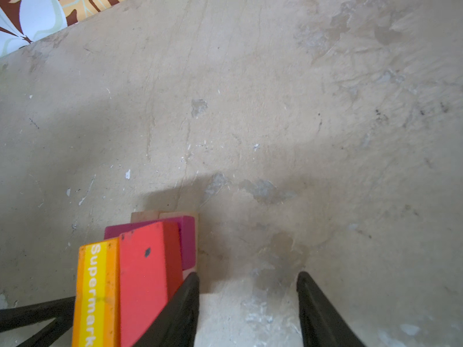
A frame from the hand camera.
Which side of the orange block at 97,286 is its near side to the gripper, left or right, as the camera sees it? right
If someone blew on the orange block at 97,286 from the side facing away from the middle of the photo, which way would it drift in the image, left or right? right
